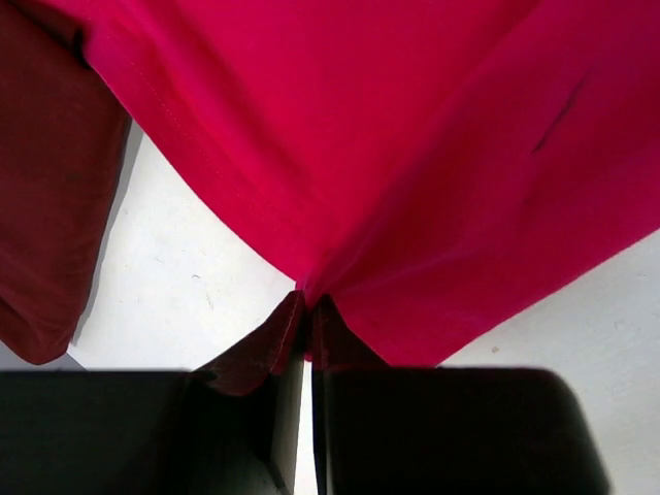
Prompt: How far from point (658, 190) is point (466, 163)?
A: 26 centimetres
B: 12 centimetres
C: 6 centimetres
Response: C

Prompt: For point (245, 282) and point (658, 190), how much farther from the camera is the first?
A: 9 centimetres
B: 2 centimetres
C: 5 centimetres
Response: A

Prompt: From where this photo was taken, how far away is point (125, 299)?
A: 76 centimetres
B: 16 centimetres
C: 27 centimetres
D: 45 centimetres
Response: C

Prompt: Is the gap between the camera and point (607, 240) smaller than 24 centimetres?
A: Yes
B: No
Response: A

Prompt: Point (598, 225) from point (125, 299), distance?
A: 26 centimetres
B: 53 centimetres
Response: A

